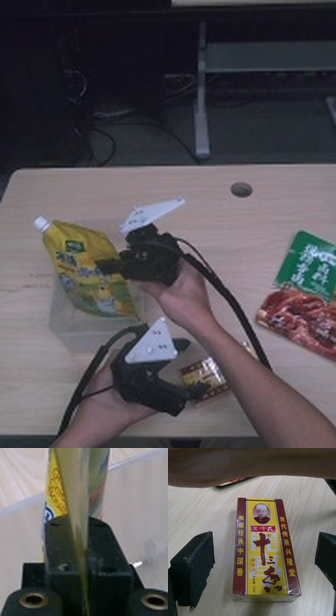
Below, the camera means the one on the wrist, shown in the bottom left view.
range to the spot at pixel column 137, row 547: 26.9 centimetres
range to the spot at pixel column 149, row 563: 27.4 centimetres
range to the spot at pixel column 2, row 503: 33.4 centimetres
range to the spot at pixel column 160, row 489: 24.1 centimetres
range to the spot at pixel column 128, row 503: 23.6 centimetres
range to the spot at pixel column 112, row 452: 36.8 centimetres
